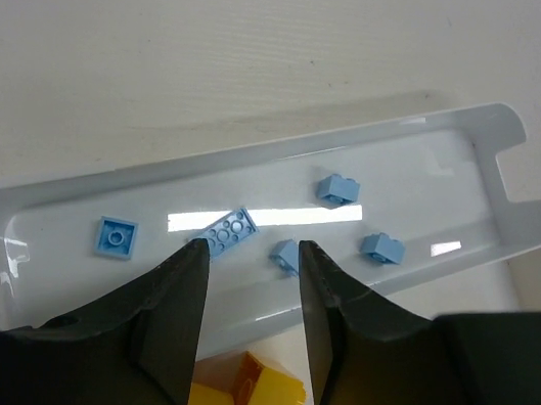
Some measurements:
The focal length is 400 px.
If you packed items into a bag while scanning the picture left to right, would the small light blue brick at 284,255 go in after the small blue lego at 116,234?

yes

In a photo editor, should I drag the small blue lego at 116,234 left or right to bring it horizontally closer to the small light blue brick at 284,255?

right

